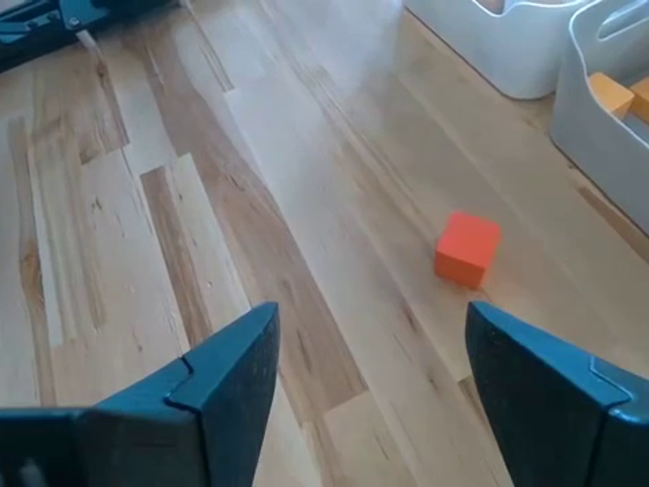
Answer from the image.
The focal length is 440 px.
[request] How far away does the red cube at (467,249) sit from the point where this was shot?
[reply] 24.3 centimetres.
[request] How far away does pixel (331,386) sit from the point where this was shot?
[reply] 24.7 centimetres.
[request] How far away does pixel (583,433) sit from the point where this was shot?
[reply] 6.3 centimetres.
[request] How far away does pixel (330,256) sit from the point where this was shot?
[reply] 28.8 centimetres.
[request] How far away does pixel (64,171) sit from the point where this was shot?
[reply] 37.1 centimetres.
